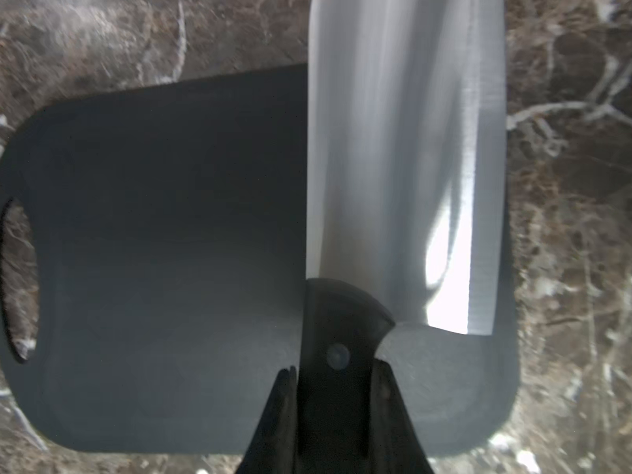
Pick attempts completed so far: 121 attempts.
Operator: please estimate depth for point 279,59
In inches, please. Reply in plain English.
Robot: It's 6.1 in away.
Operator: how far away is point 257,66 from point 78,22
In inches, please. Reply in plain English.
Robot: They're about 4.9 in apart.
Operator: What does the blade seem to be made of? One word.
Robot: Metal
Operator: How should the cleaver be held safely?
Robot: Grip it firmly by the handle and keep the sharp edge away from people.
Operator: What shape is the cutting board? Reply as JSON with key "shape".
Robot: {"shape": "rounded rectangle"}
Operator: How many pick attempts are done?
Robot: So far, 121 pick attempts have been completed.
